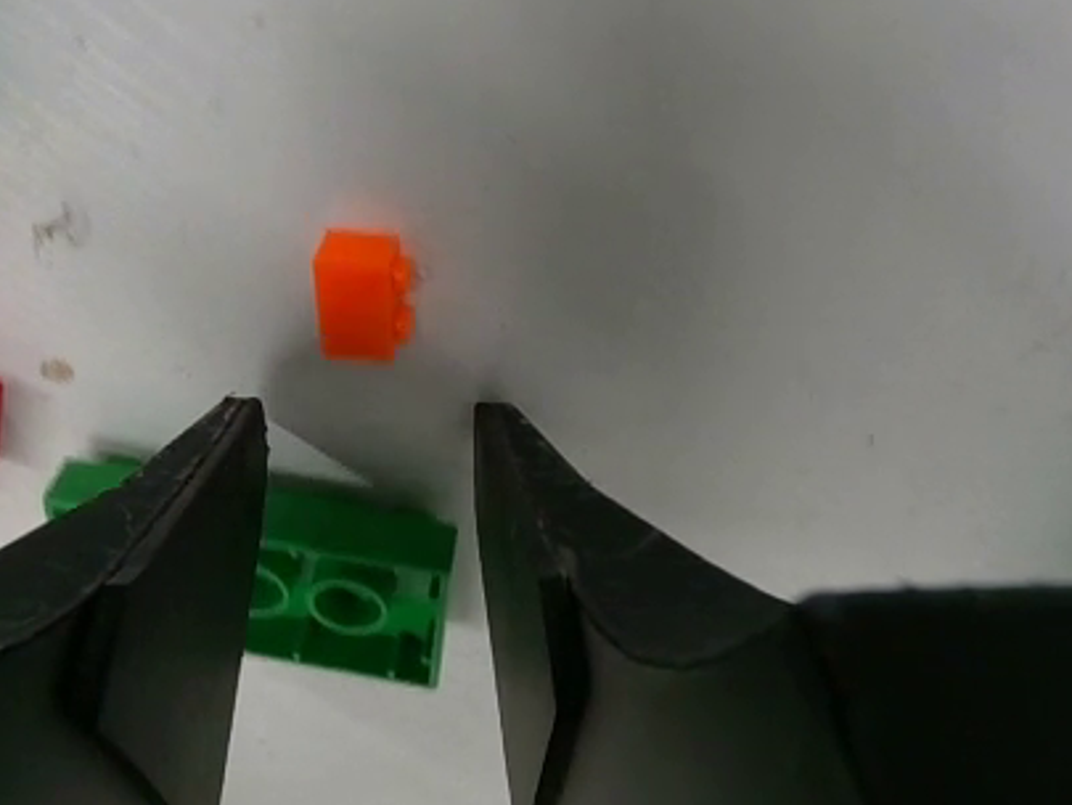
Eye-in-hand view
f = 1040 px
Query: How much is the width of the small orange brick @ 361,271?
Result: 12 mm.
Query: Before I go further, how long is the small orange brick @ 361,271?
Result: 17 mm.
